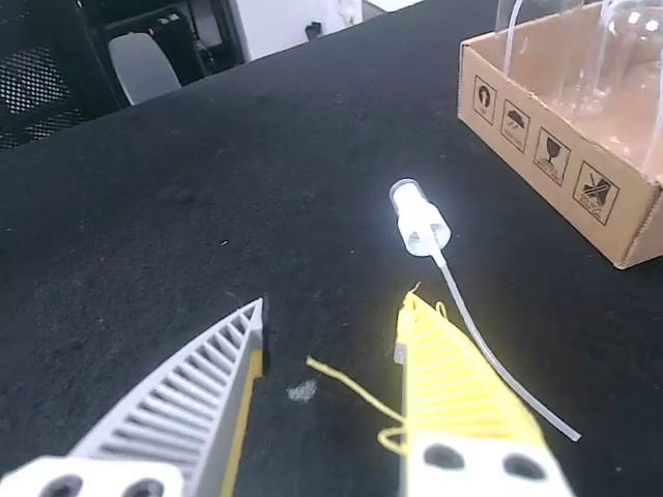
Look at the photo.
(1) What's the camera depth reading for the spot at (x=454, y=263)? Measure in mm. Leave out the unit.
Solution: 227
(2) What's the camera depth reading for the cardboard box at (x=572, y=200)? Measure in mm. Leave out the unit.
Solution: 222
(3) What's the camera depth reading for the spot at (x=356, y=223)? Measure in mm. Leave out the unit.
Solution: 253
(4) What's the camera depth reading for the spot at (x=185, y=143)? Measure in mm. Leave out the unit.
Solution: 338
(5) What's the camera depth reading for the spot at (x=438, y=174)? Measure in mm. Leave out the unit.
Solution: 271
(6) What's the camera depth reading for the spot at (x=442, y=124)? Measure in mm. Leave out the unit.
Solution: 305
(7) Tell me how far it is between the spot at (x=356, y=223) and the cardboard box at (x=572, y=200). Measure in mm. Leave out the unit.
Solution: 104
